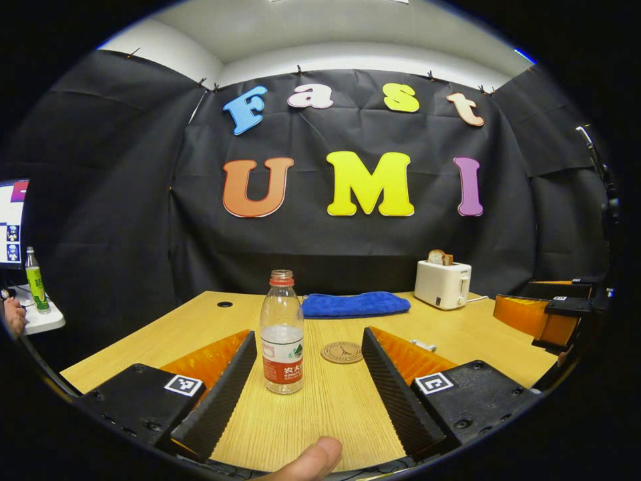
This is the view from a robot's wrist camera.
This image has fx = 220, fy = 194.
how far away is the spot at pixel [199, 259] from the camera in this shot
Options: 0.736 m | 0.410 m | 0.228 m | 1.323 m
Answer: 0.736 m
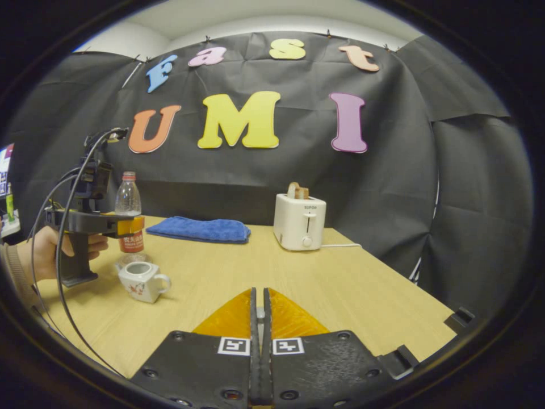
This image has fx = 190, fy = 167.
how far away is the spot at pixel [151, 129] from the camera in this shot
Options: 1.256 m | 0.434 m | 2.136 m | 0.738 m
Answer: 0.738 m
